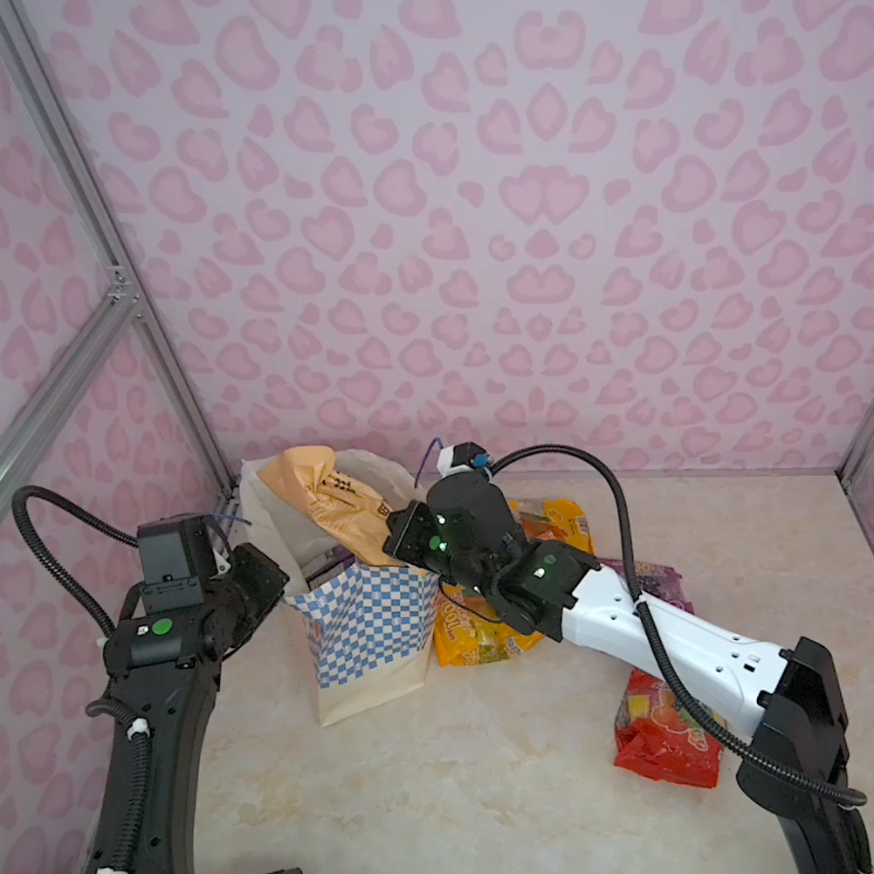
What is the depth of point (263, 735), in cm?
91.3
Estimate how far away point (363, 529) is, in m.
0.793
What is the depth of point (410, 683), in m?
0.951
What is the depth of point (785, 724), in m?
0.475
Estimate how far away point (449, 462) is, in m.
0.719
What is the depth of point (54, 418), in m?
0.763
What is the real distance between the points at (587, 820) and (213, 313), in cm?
90.6
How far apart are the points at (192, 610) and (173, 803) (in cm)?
15.7
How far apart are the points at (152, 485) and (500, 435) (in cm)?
58.5
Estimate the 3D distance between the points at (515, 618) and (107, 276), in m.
0.778
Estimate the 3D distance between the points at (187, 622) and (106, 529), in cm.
19.4
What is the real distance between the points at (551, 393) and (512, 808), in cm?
66.8
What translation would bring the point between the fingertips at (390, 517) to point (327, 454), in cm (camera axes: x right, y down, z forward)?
-6.8, -7.2, -2.5
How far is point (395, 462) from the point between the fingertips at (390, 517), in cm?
13.8
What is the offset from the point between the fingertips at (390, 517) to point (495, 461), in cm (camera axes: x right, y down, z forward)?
12.6, -5.8, -7.5
